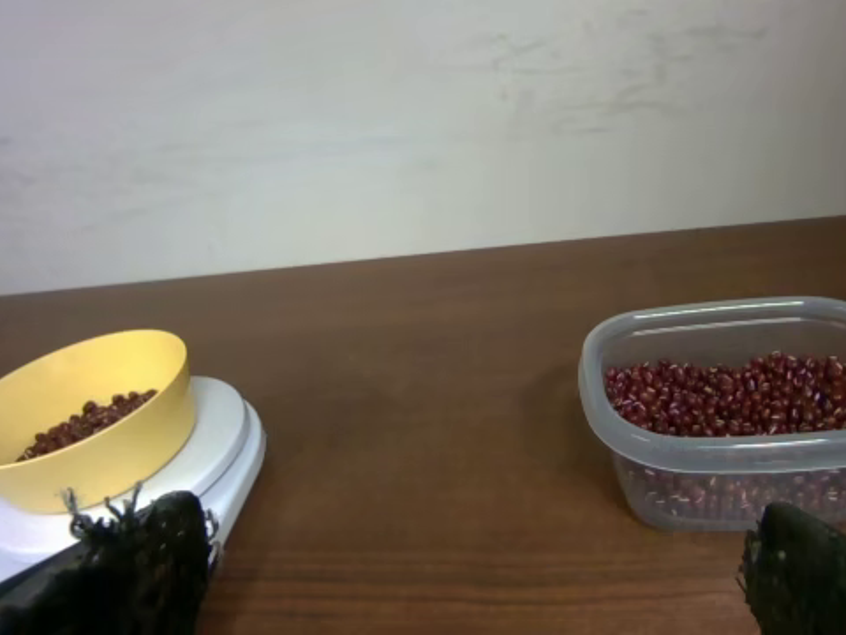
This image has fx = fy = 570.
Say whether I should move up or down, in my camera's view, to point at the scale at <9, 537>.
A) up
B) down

B

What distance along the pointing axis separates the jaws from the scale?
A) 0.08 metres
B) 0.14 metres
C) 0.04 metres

B

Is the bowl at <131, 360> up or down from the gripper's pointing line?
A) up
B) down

B

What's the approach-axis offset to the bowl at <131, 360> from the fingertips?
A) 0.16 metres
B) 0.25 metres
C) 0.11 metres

B

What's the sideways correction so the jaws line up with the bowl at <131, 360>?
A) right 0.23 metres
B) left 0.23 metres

B

